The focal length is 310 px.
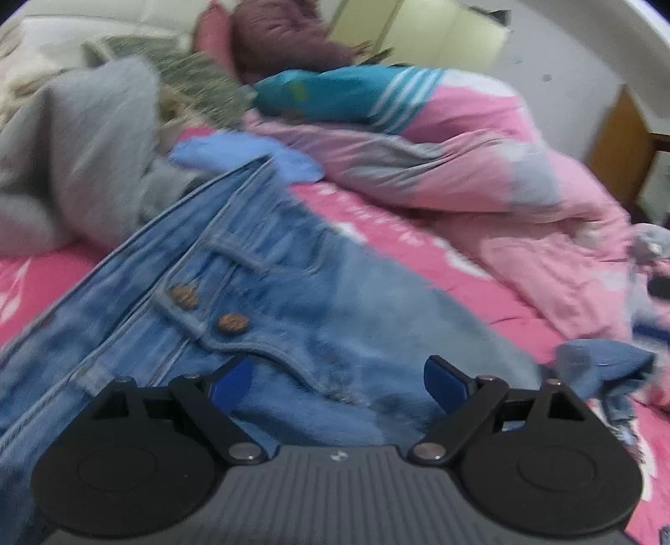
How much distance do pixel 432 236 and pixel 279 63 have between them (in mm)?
640

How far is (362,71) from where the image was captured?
0.491m

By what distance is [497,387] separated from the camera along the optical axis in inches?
3.47

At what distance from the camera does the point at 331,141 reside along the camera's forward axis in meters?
0.496

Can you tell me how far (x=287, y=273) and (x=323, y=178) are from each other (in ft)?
1.169

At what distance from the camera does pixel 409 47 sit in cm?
145.1

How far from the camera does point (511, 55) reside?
1583mm

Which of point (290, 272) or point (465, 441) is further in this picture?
point (290, 272)

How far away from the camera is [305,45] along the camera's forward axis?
68.0 centimetres

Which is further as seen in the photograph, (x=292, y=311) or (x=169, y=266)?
(x=292, y=311)

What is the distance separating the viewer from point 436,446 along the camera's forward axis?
6.2cm

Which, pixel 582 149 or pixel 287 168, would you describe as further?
pixel 582 149

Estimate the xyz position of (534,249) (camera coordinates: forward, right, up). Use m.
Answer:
(0.511, 0.376, 0.075)

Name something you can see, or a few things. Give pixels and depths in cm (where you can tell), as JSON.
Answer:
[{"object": "jeans", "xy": [259, 301], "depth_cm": 20.3}, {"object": "person", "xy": [284, 38], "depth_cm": 65.6}, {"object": "pink floral bedsheet", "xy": [473, 273], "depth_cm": 48.2}, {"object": "crumpled cuff", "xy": [603, 369]}]

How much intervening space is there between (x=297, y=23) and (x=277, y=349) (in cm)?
101.2

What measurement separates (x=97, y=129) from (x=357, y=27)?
2.046 m

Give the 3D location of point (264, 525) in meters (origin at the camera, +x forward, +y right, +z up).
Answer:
(0.040, -0.012, -0.040)

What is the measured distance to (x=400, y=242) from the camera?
447mm
